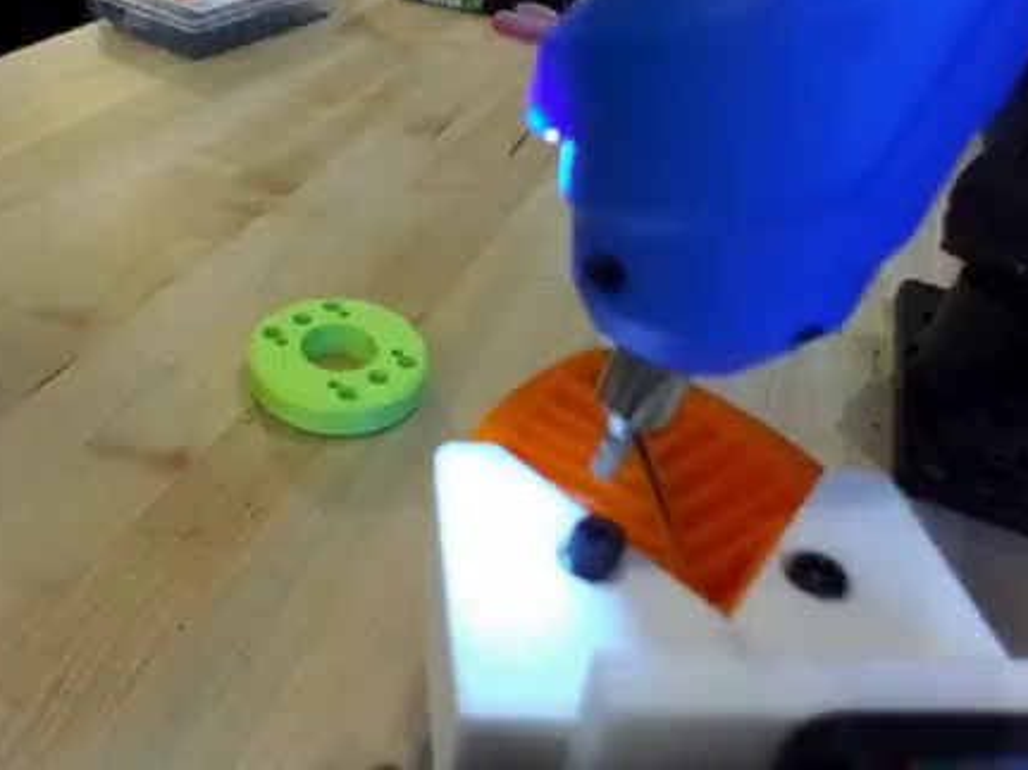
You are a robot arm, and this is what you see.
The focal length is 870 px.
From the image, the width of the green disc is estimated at 8 cm.
